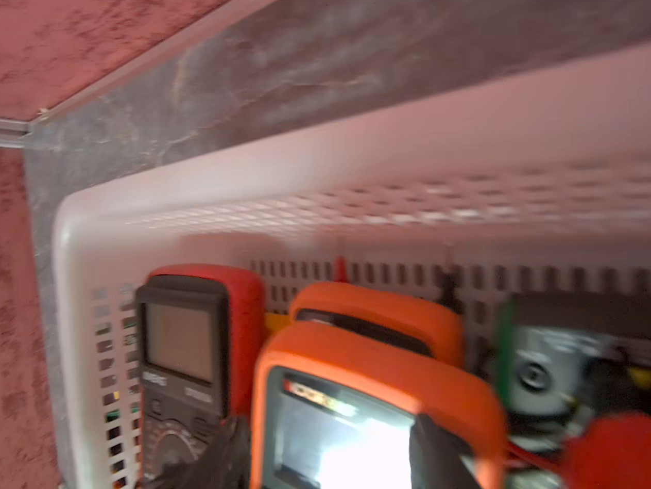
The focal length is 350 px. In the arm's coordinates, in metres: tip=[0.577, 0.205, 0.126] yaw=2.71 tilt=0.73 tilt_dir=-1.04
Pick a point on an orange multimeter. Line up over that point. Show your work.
Orange multimeter: at (370, 359)
Going straight down, the gripper lands at: (356, 411)
Offset right in the picture ≈ 0.000 m
Offset up in the picture ≈ 0.013 m
Picture right, in the arm's axes = (cos(yaw), sin(yaw)) = (cos(2.71), sin(2.71)) = (-0.908, 0.418)
Picture up, in the arm's axes = (-sin(yaw), cos(yaw)) = (-0.418, -0.908)
Move = offset right * picture right + offset up * picture up = 0.000 * (-0.908, 0.418) + 0.013 * (-0.418, -0.908) = (-0.005, -0.012) m
New position = tip + move = (0.577, 0.205) + (-0.005, -0.012) = (0.572, 0.193) m
Distance to move = sqrt((-0.005)^2 + (-0.012)^2) = 0.013 m
Lined up before the move (within 0.02 m)? 0.013 < 0.02, so yes
